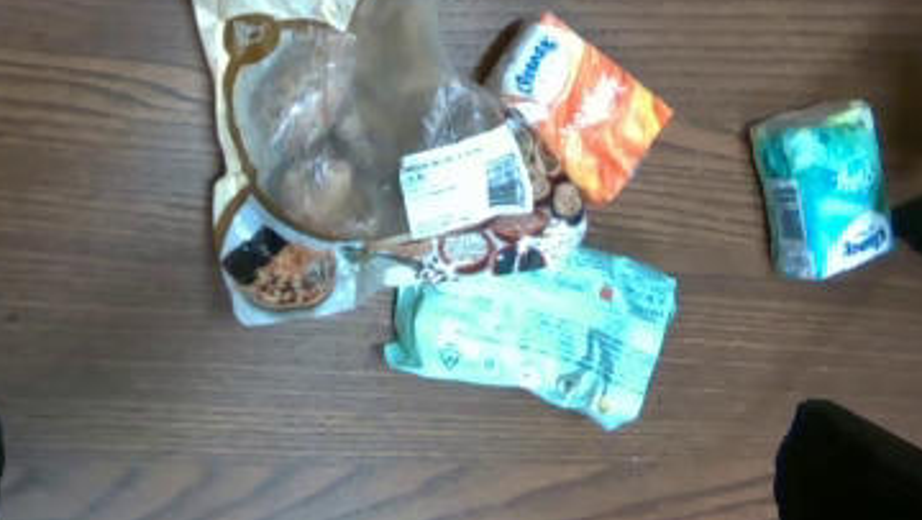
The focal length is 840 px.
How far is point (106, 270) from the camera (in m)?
0.329
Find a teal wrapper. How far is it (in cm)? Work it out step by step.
Pixel: (818, 154)
Edges: (809, 109), (839, 273)
Apparent span = sqrt((839 - 809)^2 + (273 - 109)^2) = 167 px
Real span: about 7.5 cm
Distance = focal length * real span / apparent span = 840 * 7.5 / 167 = 37.7 cm
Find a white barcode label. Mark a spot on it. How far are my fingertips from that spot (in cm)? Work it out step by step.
Where the fingertips would meet: pixel (370, 435), depth: about 9.5 cm
White barcode label: pixel (464, 180), depth: about 30.9 cm
Forward = object depth - fingertip depth = 30.9 - 9.5 = 21.4 cm
Right of the fingertips: about 3.3 cm
Down from the fingertips: about -1.9 cm
Straight-line distance = sqrt(forward^2 + right^2 + down^2) = sqrt(21.4^2 + 3.3^2 + (-1.9)^2) = 21.7 cm
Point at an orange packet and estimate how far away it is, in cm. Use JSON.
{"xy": [595, 113], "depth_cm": 35.1}
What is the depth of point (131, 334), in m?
0.331
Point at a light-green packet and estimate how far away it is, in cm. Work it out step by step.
Pixel: (549, 331)
Edges: (413, 285), (656, 354)
Apparent span = sqrt((656 - 413)^2 + (354 - 285)^2) = 253 px
Real span: about 10.6 cm
Distance = focal length * real span / apparent span = 840 * 10.6 / 253 = 35.2 cm
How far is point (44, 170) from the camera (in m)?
0.324
